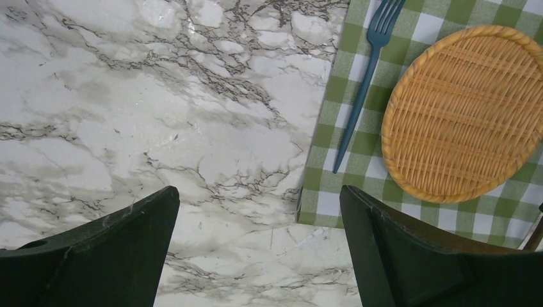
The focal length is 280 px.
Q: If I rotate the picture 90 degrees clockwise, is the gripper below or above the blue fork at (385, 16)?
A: above
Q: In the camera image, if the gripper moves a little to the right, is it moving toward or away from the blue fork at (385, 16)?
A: toward
